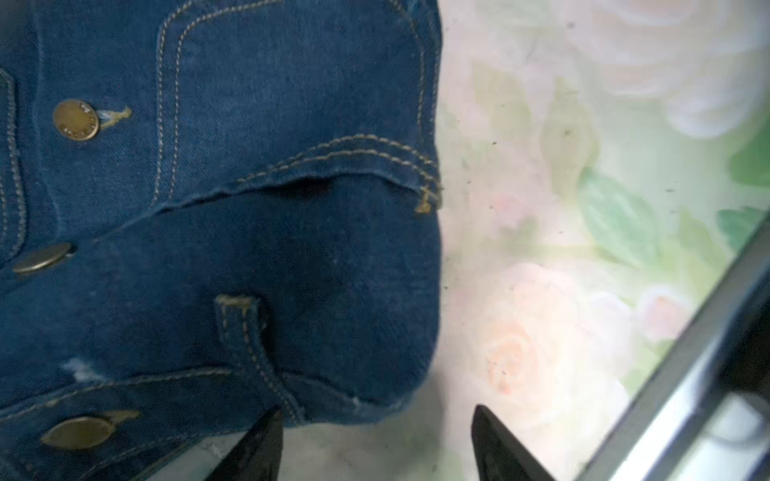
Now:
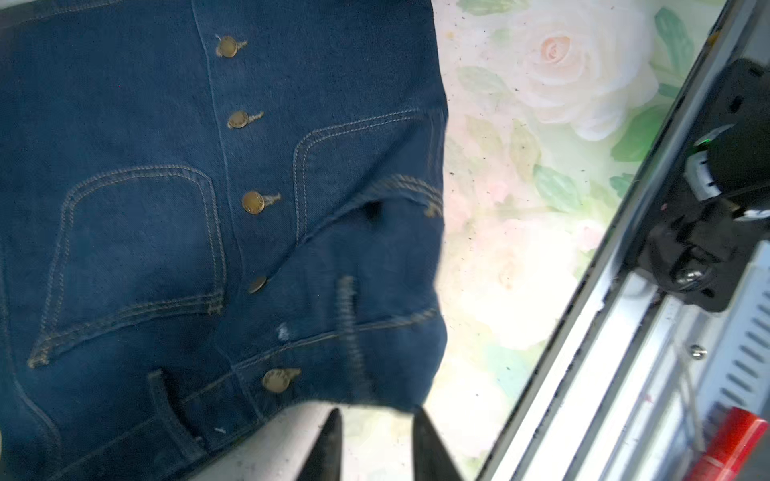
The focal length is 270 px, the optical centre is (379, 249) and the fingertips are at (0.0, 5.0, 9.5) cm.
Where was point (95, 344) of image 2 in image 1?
out of view
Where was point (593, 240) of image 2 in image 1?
[671, 324]
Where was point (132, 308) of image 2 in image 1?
out of view
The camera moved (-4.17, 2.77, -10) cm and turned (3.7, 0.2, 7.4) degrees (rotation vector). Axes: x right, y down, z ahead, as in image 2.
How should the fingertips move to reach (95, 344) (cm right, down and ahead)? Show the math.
Same point in image 1: out of view, so can't triangulate
Depth ≈ 17.1 cm
Right of the camera ≈ -18.1 cm
Down from the camera ≈ 5.6 cm
Offset = (right, down, depth) - fingertips = (-18.1, 5.6, 17.1) - (0.0, 5.0, 9.5) = (-18.1, 0.6, 7.6) cm
Is that point where the fingertips would close? no
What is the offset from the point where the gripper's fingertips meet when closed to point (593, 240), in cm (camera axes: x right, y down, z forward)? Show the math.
Same point in image 1: (671, 324)
Lens distortion: small
Corrected for the turn = (671, 324) rotated by (-3.7, -0.2, -7.4) degrees = (682, 304)
Shift in x = 682 - 593 = 89 px
Pixels from centre = 682 - 379 = 303 px
Depth = (focal length × move right - pixels from centre × move ahead) / shift = (270 × (-4.17) - 303 × (-10)) / 89 = (-1125.9 - (-3030)) / 89 = 1904.1 / 89 = 21.4 cm
Right of the camera = (x - centre x) × depth / focal length = (593 - 379) × 21.4 / 270 = 17.0 cm
Down from the camera = (y - centre y) × depth / focal length = (240 - 249) × 21.4 / 270 = -0.7 cm
Offset = (right, down, depth) - fingertips = (17.0, -0.7, 21.4) - (0.0, 5.0, 9.5) = (17.0, -5.7, 11.9) cm
Is that point where the fingertips would close? no
